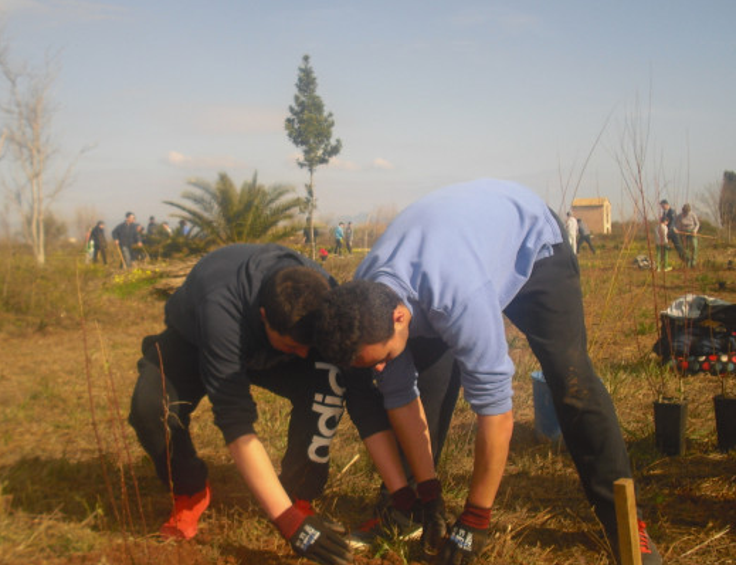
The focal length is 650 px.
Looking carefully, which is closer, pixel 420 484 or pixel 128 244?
pixel 420 484

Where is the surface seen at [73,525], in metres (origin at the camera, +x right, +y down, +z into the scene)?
(-1.15, 0.95, 2.53)

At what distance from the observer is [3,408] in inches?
173

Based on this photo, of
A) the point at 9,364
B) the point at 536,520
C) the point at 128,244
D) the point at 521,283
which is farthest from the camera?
the point at 128,244

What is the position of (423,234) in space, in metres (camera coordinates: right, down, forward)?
(0.17, -0.14, 1.97)

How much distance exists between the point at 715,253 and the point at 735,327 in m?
12.3

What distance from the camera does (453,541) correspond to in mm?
2209

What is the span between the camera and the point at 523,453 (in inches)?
133

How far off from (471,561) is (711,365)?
9.94ft

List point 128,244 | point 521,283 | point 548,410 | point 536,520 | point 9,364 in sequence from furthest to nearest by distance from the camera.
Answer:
point 128,244, point 9,364, point 548,410, point 536,520, point 521,283

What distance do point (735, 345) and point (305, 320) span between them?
3.74 meters

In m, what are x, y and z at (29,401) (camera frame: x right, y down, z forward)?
(-2.36, 0.82, 4.48)

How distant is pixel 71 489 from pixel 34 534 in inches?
25.9

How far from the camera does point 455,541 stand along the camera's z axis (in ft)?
7.21

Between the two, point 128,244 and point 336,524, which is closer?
point 336,524

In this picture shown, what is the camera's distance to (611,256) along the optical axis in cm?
1488

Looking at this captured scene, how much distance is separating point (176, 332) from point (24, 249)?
27.2 ft

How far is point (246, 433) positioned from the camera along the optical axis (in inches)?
84.0

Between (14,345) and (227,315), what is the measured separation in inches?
227

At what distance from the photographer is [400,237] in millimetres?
2035

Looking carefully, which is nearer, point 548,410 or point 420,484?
point 420,484

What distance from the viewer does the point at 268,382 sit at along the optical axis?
2.60 m

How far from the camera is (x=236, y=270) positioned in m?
2.22
